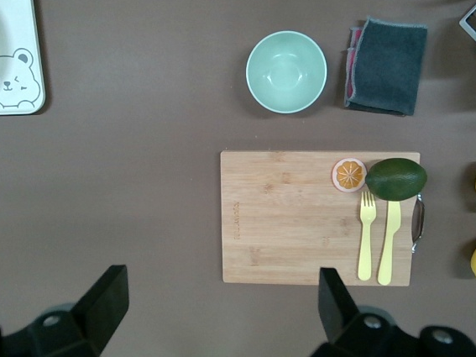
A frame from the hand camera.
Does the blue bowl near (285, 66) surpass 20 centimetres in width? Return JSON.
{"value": false}
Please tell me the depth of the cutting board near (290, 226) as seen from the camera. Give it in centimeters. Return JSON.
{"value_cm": 56.6}
